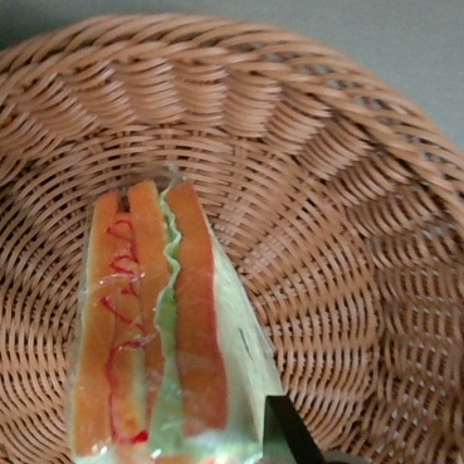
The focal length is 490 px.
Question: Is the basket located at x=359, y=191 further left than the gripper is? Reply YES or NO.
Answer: NO

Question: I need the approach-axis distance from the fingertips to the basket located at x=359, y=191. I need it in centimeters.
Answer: Around 5.9 centimeters to go.

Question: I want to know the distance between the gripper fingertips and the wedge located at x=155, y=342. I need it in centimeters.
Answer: It's 3.3 centimeters.

